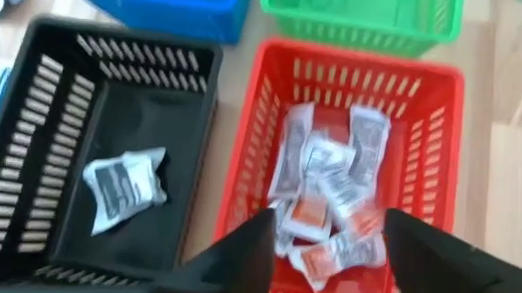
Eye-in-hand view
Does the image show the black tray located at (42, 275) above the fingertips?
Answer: no
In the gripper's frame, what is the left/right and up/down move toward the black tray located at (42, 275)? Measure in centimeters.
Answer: 16.2 centimeters to the left, 6.6 centimeters down
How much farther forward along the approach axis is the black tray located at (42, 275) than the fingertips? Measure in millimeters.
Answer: 55 millimeters
